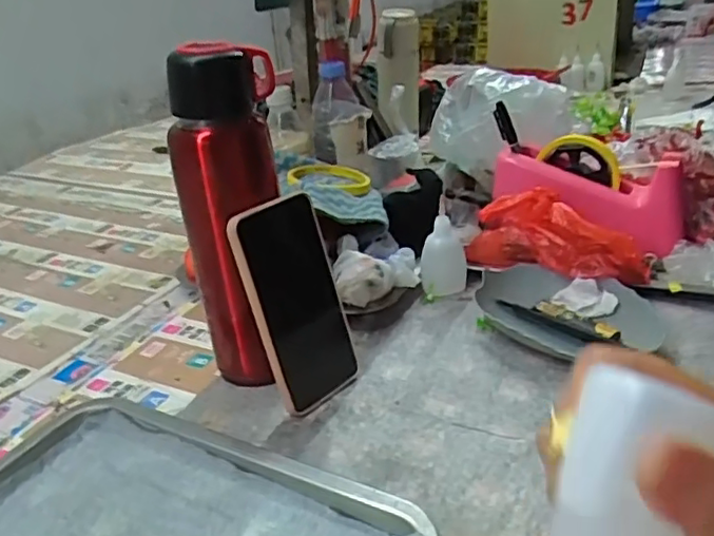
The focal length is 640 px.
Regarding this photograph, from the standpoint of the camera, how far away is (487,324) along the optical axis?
22.47 inches

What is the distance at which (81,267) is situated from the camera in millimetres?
772

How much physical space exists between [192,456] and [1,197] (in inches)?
29.93

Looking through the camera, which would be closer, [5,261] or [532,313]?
[532,313]

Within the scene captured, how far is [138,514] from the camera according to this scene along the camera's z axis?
1.380 ft

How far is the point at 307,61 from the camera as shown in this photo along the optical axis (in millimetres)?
882

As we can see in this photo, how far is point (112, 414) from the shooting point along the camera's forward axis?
19.48 inches

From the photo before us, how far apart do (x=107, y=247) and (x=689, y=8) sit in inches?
85.46

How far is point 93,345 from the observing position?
24.24 inches

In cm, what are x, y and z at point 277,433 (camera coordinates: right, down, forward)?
(-5.9, 12.4, 47.8)

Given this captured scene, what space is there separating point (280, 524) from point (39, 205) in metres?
0.762

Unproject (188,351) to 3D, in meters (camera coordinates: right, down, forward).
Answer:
(-0.157, 0.078, 0.593)

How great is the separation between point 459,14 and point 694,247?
1.375 m

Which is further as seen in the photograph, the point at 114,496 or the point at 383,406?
the point at 383,406

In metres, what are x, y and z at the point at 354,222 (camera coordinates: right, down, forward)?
(-0.002, -0.044, 0.614)

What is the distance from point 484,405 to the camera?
48.7 cm

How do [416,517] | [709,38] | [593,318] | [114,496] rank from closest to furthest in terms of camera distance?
1. [416,517]
2. [114,496]
3. [593,318]
4. [709,38]

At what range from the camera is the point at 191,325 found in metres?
0.631

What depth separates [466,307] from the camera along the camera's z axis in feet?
1.996

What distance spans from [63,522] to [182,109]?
0.288 m

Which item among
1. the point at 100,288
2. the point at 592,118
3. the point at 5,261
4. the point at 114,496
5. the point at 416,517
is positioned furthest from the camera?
the point at 592,118

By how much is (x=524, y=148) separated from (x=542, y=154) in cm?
2.4

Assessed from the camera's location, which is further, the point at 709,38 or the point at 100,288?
the point at 709,38
